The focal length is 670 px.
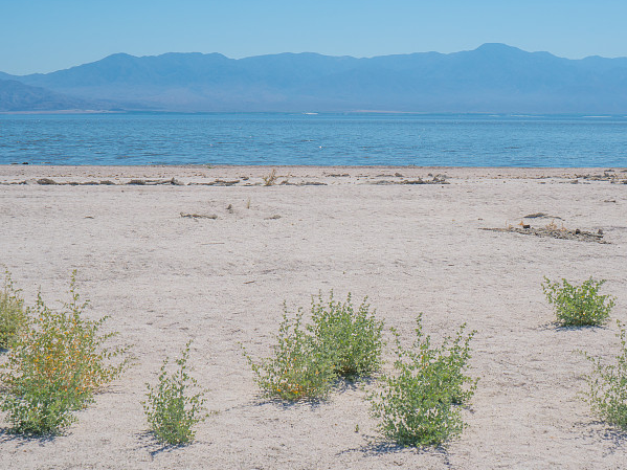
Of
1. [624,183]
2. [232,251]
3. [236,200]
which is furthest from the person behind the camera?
[624,183]

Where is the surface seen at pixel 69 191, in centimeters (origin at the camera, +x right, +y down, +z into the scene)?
(-716, -129, 2008)

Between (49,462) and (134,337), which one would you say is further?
(134,337)

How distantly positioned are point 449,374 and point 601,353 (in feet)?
8.85

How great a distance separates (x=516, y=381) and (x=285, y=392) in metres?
2.13

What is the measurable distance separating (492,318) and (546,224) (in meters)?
7.16

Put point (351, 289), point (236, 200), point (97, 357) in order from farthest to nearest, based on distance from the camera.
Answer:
point (236, 200) → point (351, 289) → point (97, 357)

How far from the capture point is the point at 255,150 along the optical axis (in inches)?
1920

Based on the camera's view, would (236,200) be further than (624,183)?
No

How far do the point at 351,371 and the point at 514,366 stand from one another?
1.59 m

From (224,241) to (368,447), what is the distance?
8.33 meters

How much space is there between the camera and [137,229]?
44.3 feet

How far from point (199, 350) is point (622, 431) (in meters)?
4.07

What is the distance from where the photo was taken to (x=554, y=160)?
41.2 metres

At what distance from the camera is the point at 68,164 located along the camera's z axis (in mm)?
34410

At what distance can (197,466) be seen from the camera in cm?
441

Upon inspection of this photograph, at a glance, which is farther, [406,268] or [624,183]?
[624,183]

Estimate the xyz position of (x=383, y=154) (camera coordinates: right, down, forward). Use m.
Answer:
(4.79, -5.49, 45.23)

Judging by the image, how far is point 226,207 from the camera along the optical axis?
645 inches

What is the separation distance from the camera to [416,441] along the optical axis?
15.2ft

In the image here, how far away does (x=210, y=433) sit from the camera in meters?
4.91

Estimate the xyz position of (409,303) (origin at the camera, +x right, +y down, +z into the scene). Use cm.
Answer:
(126, 89, 866)

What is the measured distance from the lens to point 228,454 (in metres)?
4.58
